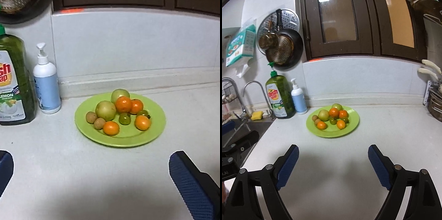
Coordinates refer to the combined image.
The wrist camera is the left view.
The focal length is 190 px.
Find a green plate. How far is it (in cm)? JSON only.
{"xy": [152, 133], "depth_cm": 39.5}
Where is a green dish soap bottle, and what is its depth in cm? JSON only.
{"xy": [6, 81], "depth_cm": 39.7}
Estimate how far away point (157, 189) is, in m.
0.287
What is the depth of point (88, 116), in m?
0.439
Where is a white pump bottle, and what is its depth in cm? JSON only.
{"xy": [45, 81], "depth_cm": 45.1}
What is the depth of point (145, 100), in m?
0.507
